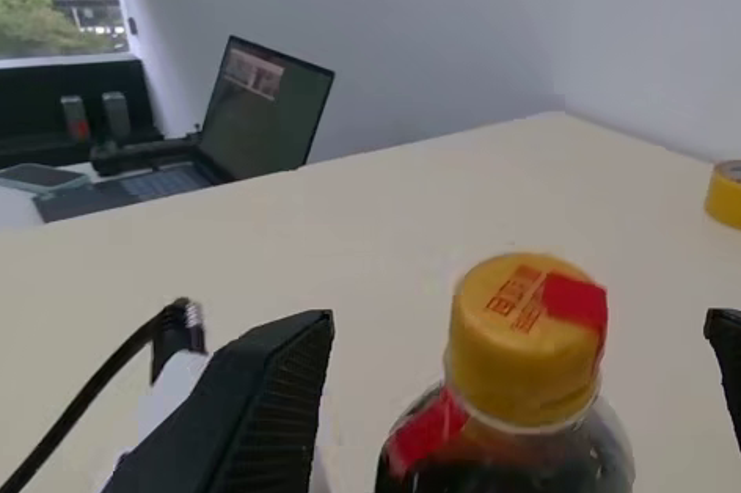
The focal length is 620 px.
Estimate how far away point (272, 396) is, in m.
0.075
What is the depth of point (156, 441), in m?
0.064
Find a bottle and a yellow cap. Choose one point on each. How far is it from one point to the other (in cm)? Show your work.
Bottle: at (525, 478), depth ≈ 12.1 cm
Yellow cap: at (521, 365), depth ≈ 10.2 cm
Offset across the image ≈ 2.5 cm
Depth offset = 12.1 - 10.2 = 1.9 cm
Straight-line distance = √(offset across the image² + depth offset²) = √(2.5² + 1.9²) = 3.1 cm
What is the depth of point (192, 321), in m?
0.149
